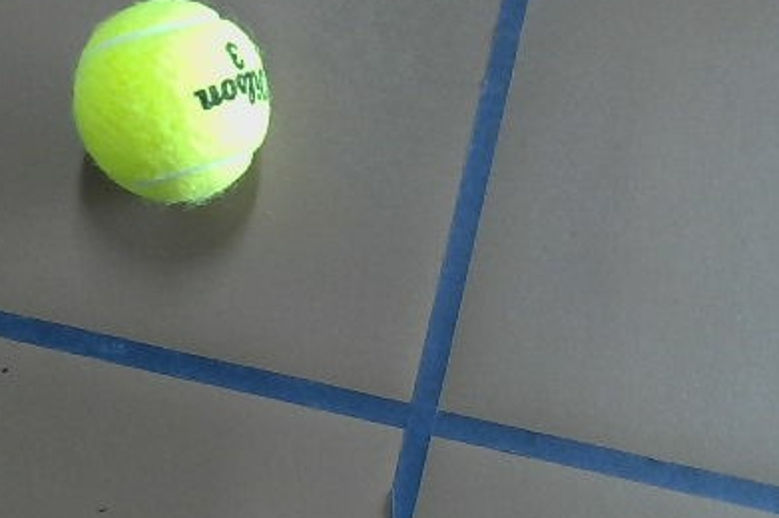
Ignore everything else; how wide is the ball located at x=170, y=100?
about 2.6 inches

